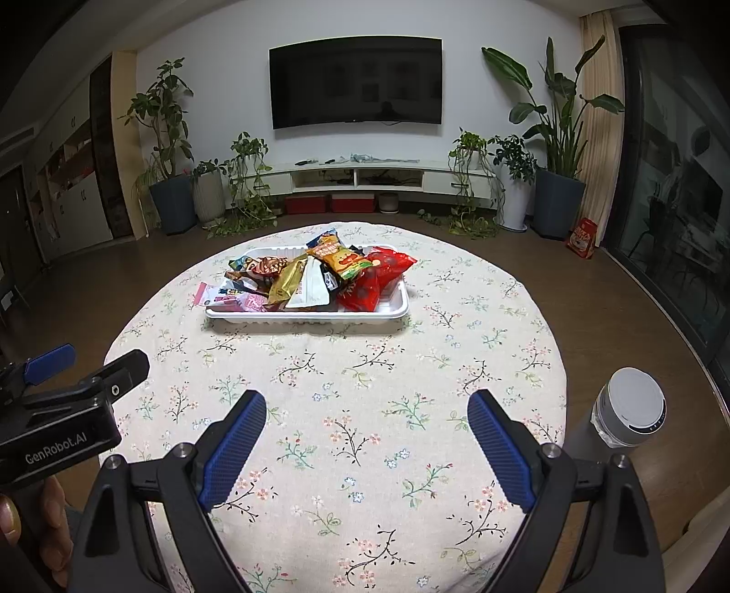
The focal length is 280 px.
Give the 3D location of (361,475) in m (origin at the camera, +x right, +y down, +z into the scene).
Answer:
(-0.004, 0.131, 0.204)

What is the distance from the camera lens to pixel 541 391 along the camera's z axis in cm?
25.9

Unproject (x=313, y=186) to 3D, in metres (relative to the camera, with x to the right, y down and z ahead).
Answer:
(-0.419, -1.028, 2.021)

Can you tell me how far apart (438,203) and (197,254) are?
1.871m

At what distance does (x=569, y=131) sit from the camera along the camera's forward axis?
1407 mm

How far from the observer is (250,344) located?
32.8cm

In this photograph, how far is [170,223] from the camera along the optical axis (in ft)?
6.624

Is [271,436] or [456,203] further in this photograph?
[456,203]

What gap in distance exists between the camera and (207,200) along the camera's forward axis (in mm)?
1939

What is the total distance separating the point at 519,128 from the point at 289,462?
8.522ft

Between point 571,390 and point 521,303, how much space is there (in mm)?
754

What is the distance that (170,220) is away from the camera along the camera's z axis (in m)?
1.996

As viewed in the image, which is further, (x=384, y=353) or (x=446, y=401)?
(x=384, y=353)

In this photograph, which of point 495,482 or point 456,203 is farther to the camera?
point 456,203

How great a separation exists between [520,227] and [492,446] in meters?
2.329

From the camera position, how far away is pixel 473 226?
1.859m

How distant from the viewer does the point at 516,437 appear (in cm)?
7.4

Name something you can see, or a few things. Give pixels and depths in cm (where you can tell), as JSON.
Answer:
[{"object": "flowered tablecloth", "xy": [365, 388], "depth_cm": 27.8}, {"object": "white-topped cylinder", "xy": [629, 407]}, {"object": "wall television", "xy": [356, 82], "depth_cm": 159.7}, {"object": "low white shelf", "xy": [360, 175], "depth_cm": 196.6}]
